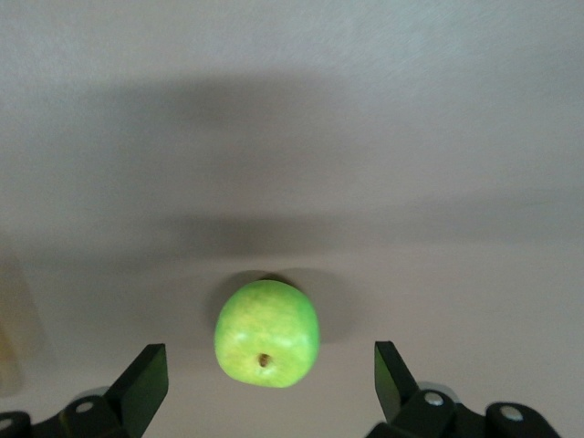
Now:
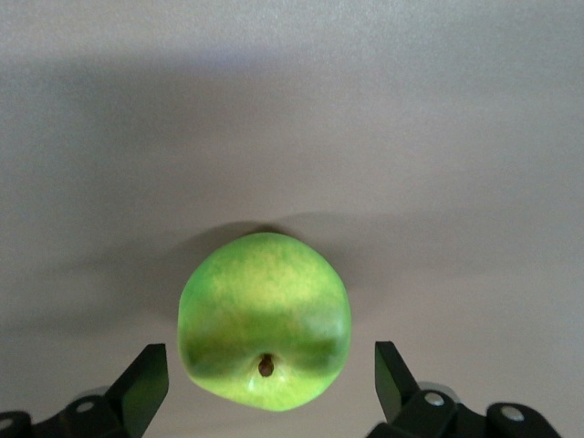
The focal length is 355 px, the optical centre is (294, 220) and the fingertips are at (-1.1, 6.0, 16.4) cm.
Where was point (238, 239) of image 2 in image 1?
[251, 283]
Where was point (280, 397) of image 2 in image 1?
[278, 378]
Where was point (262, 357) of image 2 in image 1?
[260, 356]
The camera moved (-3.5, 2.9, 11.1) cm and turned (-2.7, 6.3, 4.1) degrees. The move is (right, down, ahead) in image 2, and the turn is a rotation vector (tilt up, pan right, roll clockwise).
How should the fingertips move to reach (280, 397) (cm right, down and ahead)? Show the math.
Match in image 1: (278, 378)
Lens distortion: small
With the camera's turn undone = (278, 378) rotated by (2.7, -6.3, -4.1) degrees = (250, 362)
Shift in y = 362 - 397 = -35 px
Pixels from centre = 362 - 220 = 142 px
Depth = (focal length × move down - pixels from centre × move ahead) / shift = (355 × 2.9 - 142 × 11.1) / (-35) = (1029.5 - 1576.2) / (-35) = -546.7 / (-35) = 15.6 cm
Right of the camera = (x - centre x) × depth / focal length = (280 - 294) × 15.6 / 355 = -0.6 cm
Down from the camera = (y - centre y) × depth / focal length = (397 - 220) × 15.6 / 355 = 7.8 cm
From the fingertips = (right, down, depth) - fingertips = (-0.6, 7.8, 15.6) - (-1.1, 6.0, 16.4) = (0.5, 1.8, -0.8) cm
Would the fingertips close on that exact spot? no
